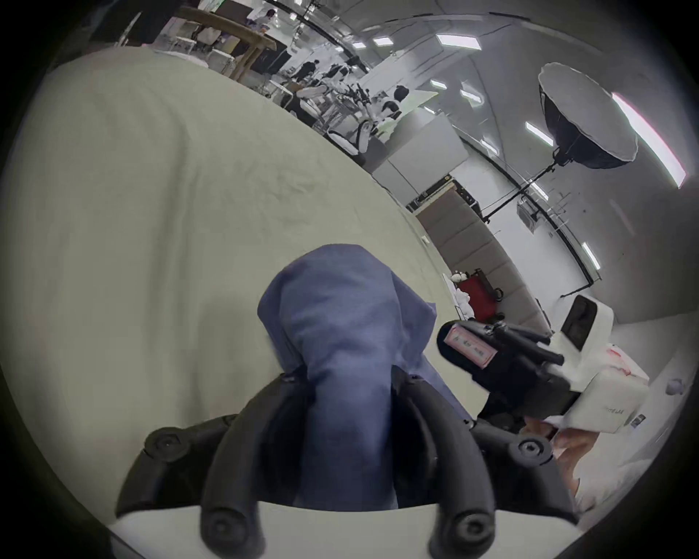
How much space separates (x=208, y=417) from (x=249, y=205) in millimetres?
211

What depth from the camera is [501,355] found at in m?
0.11

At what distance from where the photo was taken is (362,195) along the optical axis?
60.9 centimetres

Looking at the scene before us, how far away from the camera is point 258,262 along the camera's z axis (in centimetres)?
18.2

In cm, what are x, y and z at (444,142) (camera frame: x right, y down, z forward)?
(150.5, -220.8, 262.7)

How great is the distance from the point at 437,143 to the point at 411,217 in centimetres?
252.1

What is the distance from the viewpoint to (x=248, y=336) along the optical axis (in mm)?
138

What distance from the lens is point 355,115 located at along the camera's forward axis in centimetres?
273.6

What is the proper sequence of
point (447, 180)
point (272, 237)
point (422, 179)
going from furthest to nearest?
point (447, 180) → point (422, 179) → point (272, 237)

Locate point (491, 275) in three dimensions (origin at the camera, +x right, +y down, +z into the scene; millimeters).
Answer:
(776, -23, 971)

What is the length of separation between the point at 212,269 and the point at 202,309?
3.6cm

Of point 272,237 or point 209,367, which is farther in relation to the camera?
point 272,237

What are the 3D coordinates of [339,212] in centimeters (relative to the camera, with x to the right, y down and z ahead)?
(-2.2, -13.2, 39.1)

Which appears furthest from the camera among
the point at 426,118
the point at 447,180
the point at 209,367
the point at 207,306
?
the point at 447,180

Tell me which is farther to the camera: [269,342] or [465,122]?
[465,122]

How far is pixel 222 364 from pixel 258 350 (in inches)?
1.20

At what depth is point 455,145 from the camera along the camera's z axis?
2671 mm

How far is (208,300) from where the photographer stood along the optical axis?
0.418ft

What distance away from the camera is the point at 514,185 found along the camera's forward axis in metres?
5.01

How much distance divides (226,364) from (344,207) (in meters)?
0.39

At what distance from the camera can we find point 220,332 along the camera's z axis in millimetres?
123

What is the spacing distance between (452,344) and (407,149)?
3.42 metres

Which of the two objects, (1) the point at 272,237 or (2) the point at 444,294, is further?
(2) the point at 444,294
